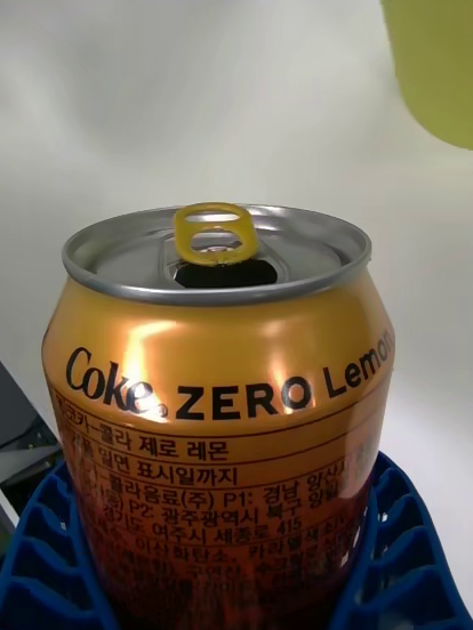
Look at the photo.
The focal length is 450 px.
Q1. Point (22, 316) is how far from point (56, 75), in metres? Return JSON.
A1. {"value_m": 0.305}

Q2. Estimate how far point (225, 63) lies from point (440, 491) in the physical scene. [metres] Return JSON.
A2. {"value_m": 0.446}

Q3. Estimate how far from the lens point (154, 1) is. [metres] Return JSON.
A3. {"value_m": 0.505}

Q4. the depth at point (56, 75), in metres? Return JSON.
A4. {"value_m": 0.544}

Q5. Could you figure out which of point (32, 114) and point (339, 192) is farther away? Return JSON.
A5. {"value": "point (32, 114)"}

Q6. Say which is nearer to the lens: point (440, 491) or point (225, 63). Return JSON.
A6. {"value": "point (440, 491)"}

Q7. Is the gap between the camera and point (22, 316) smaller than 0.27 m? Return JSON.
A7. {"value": false}

